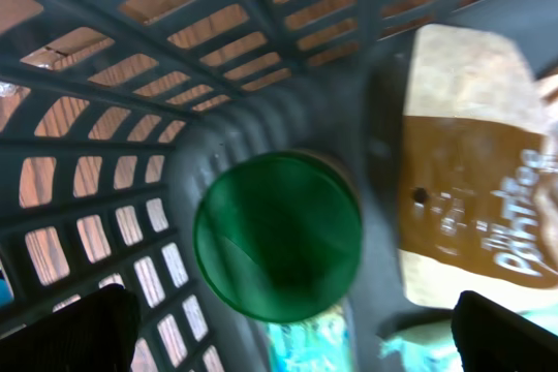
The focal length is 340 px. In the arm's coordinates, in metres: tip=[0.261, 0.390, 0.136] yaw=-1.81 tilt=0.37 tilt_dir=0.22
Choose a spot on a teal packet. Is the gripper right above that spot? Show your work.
Teal packet: at (308, 344)
Spot straight below the gripper: (303, 268)
Offset right in the image ≈ -0.004 m
Offset up in the image ≈ -0.067 m
Image right, in the arm's axes = (cos(yaw), sin(yaw)) = (cos(-1.81), sin(-1.81)) = (-0.237, -0.972)
Image up, in the arm's axes = (-sin(yaw), cos(yaw)) = (0.972, -0.237)
Move = offset right × image right + offset up × image up = -0.004 × (-0.237, -0.972) + (-0.067) × (0.972, -0.237) = (-0.064, 0.020) m
New position = tip + move = (0.261, 0.390) + (-0.064, 0.020) = (0.197, 0.410) m
Length of the move = √((-0.064)² + 0.020²) = 0.067 m
Lined up (within 0.02 m)? 0.067 ≥ 0.02, so no
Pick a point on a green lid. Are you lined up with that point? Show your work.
Green lid: at (278, 233)
Spot straight below the gripper: (303, 268)
Offset right in the image ≈ -0.009 m
Offset up in the image ≈ 0.013 m
Image right, in the arm's axes = (cos(yaw), sin(yaw)) = (cos(-1.81), sin(-1.81)) = (-0.237, -0.972)
Image up, in the arm's axes = (-sin(yaw), cos(yaw)) = (0.972, -0.237)
Move = offset right × image right + offset up × image up = -0.009 × (-0.237, -0.972) + 0.013 × (0.972, -0.237) = (0.015, 0.006) m
New position = tip + move = (0.261, 0.390) + (0.015, 0.006) = (0.276, 0.396) m
Length of the move = √(0.015² + 0.006²) = 0.016 m
Lined up (within 0.02 m)? 0.016 < 0.02, so yes
